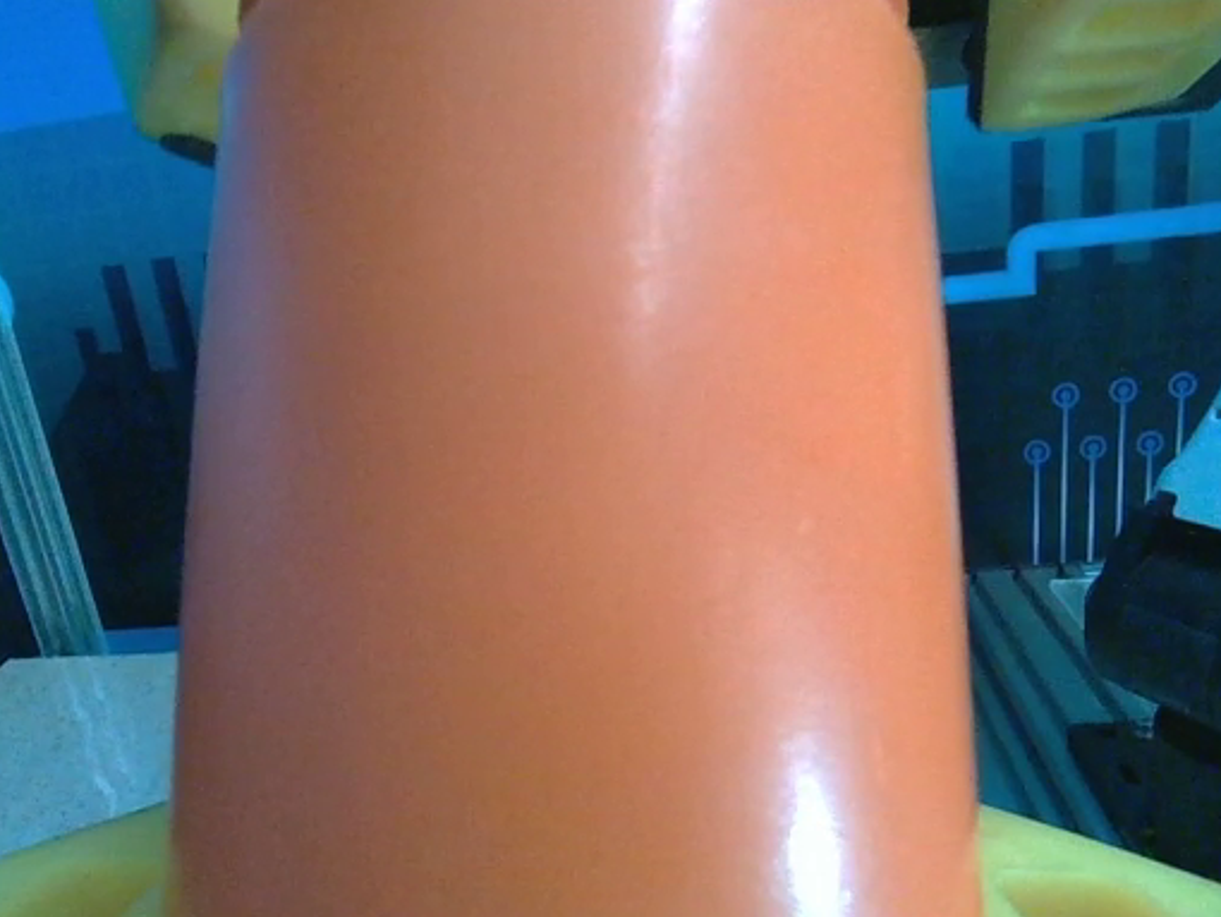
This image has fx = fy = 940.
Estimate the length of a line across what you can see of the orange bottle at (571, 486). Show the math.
Physical span ~ 4.8 cm
Endpoints: (195, 486), (951, 486)
Apparent span = 951 - 195 = 756 px
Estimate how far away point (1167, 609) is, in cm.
33.4
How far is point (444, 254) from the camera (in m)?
0.051
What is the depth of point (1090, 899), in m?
0.064
